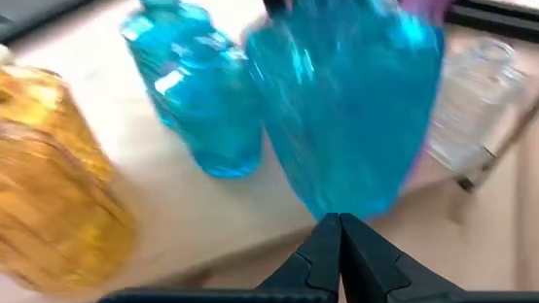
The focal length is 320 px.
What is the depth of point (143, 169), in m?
0.25
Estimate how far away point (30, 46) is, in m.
0.42
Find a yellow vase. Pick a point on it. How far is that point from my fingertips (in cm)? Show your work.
Where the fingertips would meet: pixel (342, 227), depth ~ 11.0 cm
Yellow vase: pixel (65, 221), depth ~ 15.6 cm
Forward = object depth - fingertip depth = 15.6 - 11.0 = 4.6 cm
Right of the fingertips ~ -13.4 cm
Down from the fingertips ~ 0.6 cm
Total distance = sqrt(forward**2 + right**2 + down**2) = sqrt(4.6**2 + (-13.4)**2 + 0.6**2) = 14.2 cm
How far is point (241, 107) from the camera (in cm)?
19.5
